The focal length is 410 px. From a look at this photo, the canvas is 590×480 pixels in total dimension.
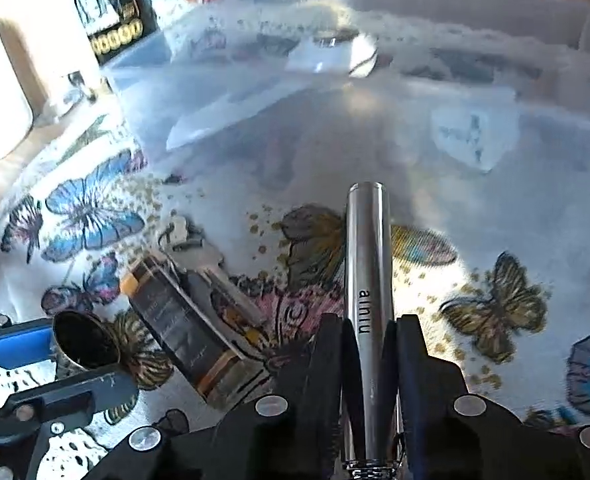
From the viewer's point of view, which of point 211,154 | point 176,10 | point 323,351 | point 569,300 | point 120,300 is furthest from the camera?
point 176,10

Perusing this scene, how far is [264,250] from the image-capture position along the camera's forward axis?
0.609 ft

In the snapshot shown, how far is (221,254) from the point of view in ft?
0.622

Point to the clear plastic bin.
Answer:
(575, 109)

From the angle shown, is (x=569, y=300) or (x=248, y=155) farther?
(x=248, y=155)

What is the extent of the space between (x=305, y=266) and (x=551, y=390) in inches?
4.37

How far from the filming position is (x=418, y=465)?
0.067 meters

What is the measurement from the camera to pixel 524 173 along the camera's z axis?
0.126 meters

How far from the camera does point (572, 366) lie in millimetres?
119

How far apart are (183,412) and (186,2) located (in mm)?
357

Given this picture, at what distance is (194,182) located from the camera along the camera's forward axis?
0.227 metres

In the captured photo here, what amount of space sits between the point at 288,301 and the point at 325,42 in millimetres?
173

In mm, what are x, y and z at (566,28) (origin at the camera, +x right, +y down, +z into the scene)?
(165, -135, 191)

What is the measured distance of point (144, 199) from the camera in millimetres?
226

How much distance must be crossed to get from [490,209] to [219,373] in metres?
0.120

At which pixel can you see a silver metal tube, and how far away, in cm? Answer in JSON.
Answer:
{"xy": [369, 314], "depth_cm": 11.5}

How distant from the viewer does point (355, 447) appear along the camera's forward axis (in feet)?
0.313

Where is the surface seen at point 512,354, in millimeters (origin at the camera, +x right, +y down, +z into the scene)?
(78, 43, 130)

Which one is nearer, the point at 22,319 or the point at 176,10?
the point at 22,319
